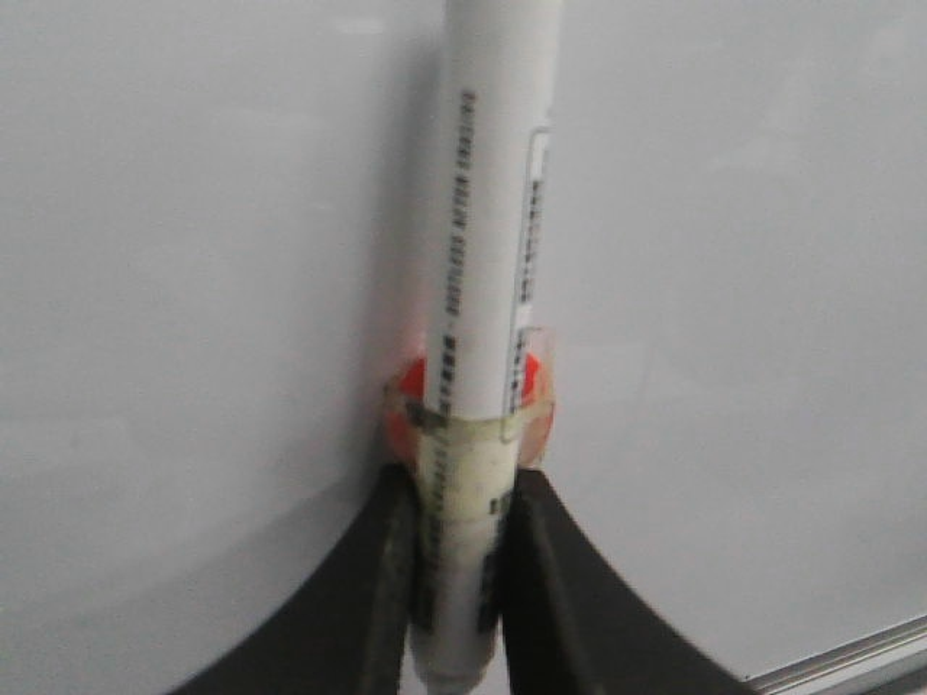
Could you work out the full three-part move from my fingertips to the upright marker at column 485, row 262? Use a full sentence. The three-part move needed to put the fingertips on the upright marker at column 485, row 262 is 3 millimeters to the right, 47 millimeters up and 12 millimeters back.
